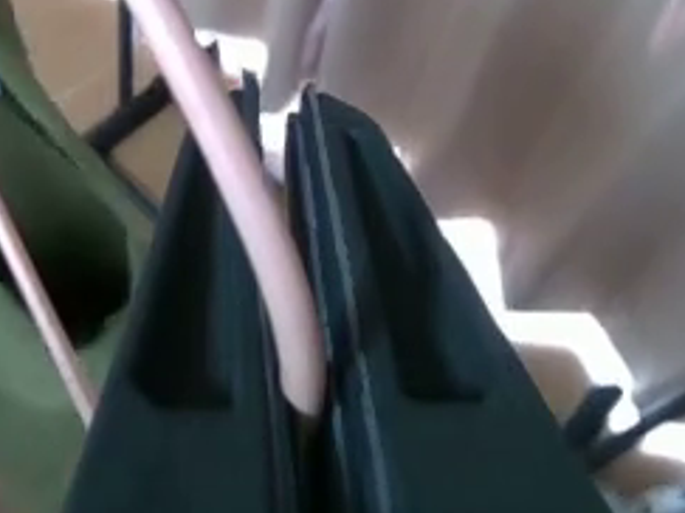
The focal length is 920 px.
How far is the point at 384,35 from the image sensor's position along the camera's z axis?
1.122m

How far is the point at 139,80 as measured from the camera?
138.2 cm

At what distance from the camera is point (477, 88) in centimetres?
105.8

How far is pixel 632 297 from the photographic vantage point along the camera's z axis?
1.158m

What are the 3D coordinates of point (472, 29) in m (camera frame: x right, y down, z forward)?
(0.137, -0.241, 0.978)

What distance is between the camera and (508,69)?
1014 mm

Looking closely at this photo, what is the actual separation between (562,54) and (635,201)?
0.185 meters

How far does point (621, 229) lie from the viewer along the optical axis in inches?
42.45

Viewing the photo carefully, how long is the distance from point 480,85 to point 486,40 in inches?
3.24

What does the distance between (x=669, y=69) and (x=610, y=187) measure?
19.0 centimetres

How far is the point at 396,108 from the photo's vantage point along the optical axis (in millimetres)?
1219

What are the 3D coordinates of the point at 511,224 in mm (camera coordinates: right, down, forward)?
(211, -44, 1200)

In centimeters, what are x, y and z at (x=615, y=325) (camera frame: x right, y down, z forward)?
(33.8, 8.3, 121.7)

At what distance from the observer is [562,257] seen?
1183mm

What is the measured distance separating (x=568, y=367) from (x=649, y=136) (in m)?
0.460

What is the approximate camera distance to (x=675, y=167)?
0.952 m
